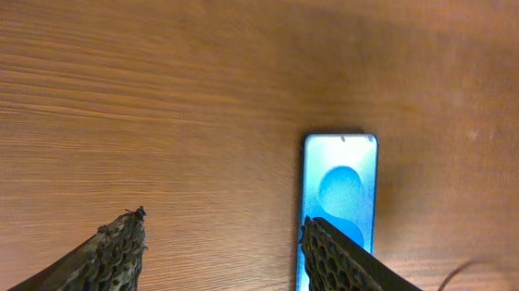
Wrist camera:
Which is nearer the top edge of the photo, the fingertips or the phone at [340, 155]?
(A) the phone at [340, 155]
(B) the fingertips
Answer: (A)
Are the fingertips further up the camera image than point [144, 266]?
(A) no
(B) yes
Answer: (B)
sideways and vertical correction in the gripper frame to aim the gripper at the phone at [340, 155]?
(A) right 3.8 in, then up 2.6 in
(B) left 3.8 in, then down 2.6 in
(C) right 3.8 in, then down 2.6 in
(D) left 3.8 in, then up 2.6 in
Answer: (C)
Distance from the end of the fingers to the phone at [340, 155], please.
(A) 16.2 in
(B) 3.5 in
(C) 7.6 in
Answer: (C)
